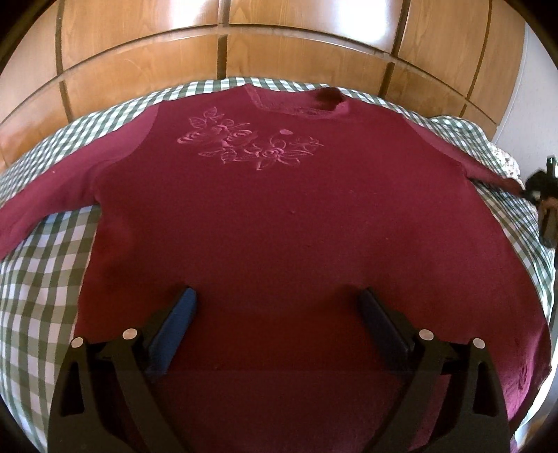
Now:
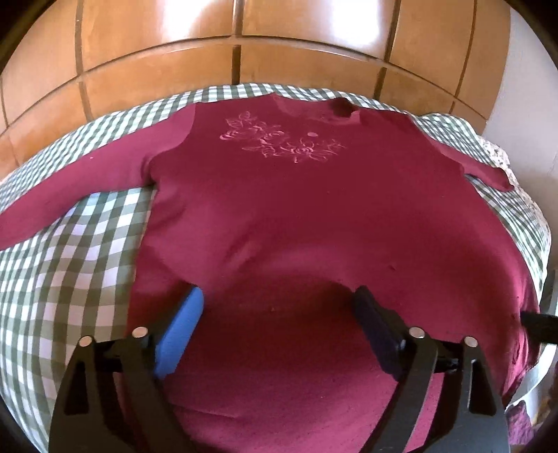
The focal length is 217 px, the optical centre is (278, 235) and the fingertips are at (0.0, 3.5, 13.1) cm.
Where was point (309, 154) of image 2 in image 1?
[277, 157]
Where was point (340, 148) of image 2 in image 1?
[318, 147]
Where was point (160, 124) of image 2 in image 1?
[123, 129]
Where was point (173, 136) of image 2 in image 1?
[131, 141]
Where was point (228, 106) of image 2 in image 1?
[194, 102]
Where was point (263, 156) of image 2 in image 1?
[221, 162]
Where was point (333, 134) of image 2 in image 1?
[310, 130]
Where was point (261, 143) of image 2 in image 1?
[222, 145]
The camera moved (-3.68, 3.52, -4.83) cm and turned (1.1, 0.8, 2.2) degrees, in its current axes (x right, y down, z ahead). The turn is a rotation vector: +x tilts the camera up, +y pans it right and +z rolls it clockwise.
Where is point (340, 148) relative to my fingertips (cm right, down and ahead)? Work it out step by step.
Match in image 1: (318, 147)
Lens distortion: too large to triangulate
Depth ~ 21.9 cm
Right of the camera ~ 6.9 cm
Down from the camera ~ -9.7 cm
Offset = (right, down, depth) - fingertips = (6.9, -9.7, 21.9) - (0.0, 3.5, 13.1) = (6.9, -13.2, 8.8) cm
Would the fingertips close on that exact spot? no
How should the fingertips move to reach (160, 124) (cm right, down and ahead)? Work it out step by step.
Match in image 1: (123, 129)
Lens distortion: too large to triangulate
Depth ~ 21.4 cm
Right of the camera ~ -14.6 cm
Down from the camera ~ -13.8 cm
Offset = (right, down, depth) - fingertips = (-14.6, -13.8, 21.4) - (0.0, 3.5, 13.1) = (-14.6, -17.3, 8.3) cm
Would the fingertips close on that exact spot? no
